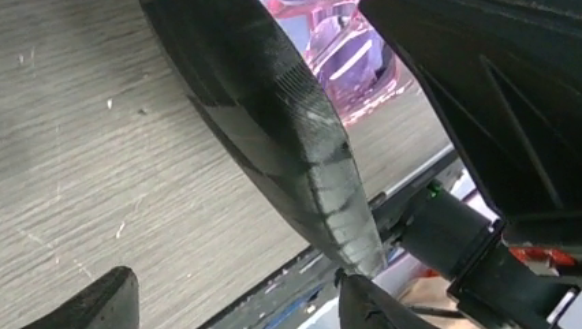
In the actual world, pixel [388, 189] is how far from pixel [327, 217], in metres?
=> 0.323 metres
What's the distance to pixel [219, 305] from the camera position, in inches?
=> 12.7 inches
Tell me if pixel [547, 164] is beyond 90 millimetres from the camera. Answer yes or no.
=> yes
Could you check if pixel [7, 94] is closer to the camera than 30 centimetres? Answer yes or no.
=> yes
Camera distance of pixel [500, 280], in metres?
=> 0.453 metres
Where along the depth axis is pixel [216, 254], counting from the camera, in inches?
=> 11.1 inches
